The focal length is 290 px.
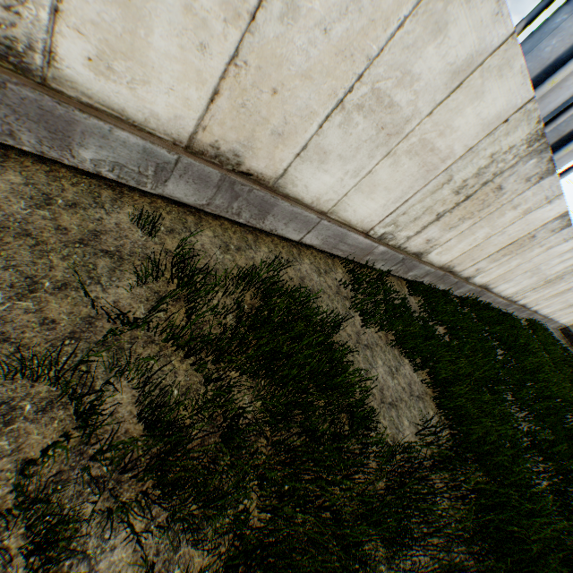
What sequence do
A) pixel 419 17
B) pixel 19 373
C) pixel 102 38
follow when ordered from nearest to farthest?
pixel 19 373 → pixel 102 38 → pixel 419 17

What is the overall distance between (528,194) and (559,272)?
8626mm

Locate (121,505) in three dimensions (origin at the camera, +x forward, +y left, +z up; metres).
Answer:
(1.84, 1.06, -1.41)

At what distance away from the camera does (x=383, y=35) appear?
2.79 metres

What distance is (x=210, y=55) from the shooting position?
255 cm

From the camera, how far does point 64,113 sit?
102 inches

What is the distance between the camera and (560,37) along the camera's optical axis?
36.2 feet

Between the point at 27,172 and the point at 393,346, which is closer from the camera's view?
the point at 27,172

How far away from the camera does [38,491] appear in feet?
5.31

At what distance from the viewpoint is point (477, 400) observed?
610cm

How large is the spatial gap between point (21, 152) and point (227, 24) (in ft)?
7.89

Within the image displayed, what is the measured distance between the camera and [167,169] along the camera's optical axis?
3330 millimetres

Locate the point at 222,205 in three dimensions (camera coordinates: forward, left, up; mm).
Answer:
(4000, 894, 1131)

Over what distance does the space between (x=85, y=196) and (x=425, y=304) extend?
298 inches

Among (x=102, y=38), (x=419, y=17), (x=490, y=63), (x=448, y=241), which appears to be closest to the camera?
(x=102, y=38)

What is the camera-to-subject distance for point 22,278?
2.32 m

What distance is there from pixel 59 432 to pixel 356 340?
4.09 metres

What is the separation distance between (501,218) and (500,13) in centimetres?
478

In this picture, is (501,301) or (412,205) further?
(501,301)

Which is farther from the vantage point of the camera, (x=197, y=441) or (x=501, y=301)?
(x=501, y=301)

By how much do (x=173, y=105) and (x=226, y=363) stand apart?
8.69 ft

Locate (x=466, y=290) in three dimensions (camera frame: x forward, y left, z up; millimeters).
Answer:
(10414, -6558, -146)

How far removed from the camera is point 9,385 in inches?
76.4
